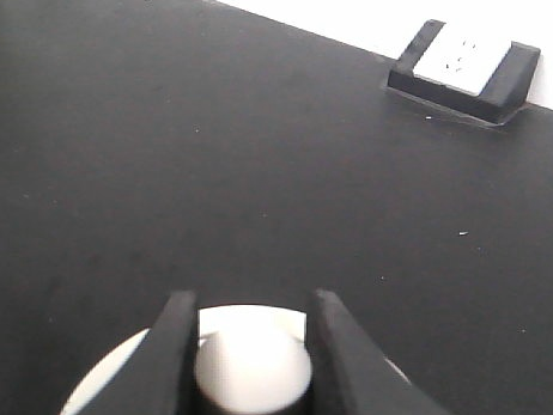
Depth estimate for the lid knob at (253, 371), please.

0.108 m.

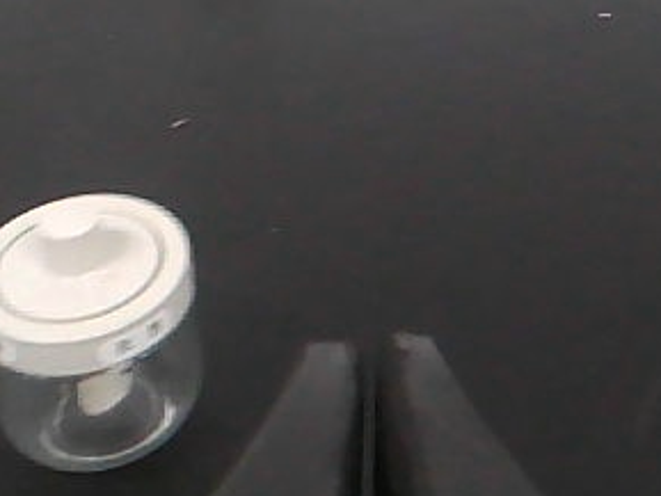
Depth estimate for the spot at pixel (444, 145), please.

0.604 m.

